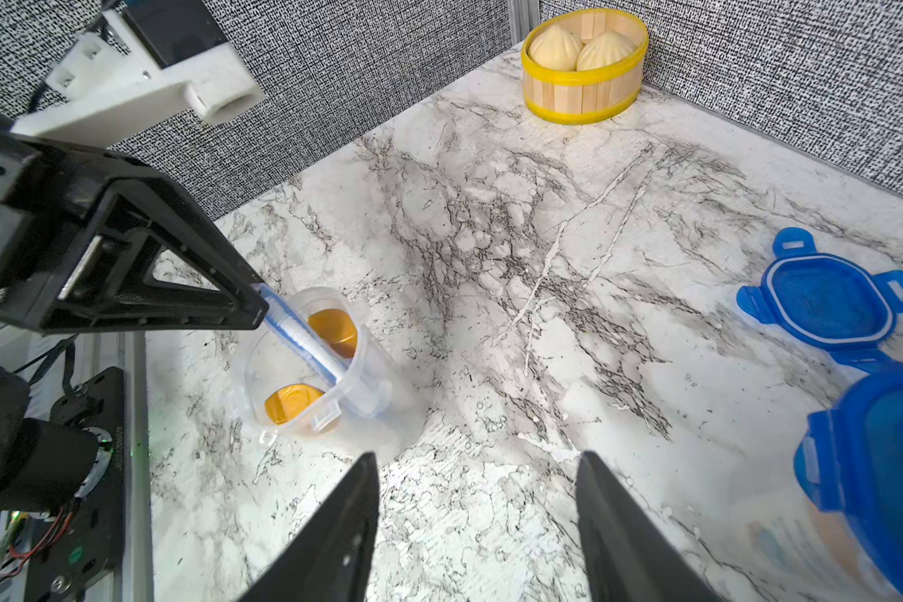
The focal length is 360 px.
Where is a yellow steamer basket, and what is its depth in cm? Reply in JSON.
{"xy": [576, 96], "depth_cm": 46.8}
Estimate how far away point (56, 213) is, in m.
0.139
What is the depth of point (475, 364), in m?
0.336
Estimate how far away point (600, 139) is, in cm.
47.4
